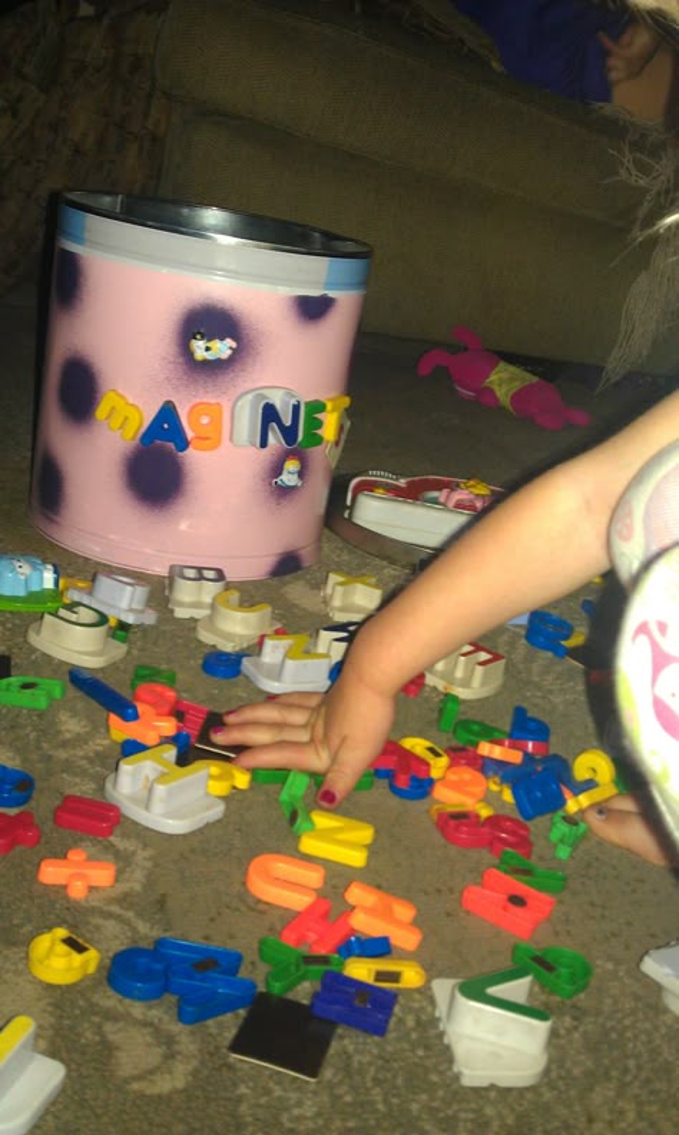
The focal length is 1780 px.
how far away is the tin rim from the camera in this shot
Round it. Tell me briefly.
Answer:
From the lens, the tin rim is about 4ft away.
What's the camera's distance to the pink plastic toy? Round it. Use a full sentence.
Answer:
The range from the camera to the pink plastic toy is 6ft.
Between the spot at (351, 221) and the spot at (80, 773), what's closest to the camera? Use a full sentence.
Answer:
Comparing the spot at (351, 221) and the spot at (80, 773), the smaller distance from the camera belongs to the spot at (80, 773).
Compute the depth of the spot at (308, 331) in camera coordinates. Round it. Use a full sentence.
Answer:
The distance from the camera to the spot at (308, 331) is 4ft.
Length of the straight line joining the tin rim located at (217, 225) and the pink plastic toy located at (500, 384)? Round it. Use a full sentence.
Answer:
Between the tin rim located at (217, 225) and the pink plastic toy located at (500, 384), the distance is 2ft.
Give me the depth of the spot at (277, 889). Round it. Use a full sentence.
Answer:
Relative to the camera, the spot at (277, 889) sits at a depth of 3ft.
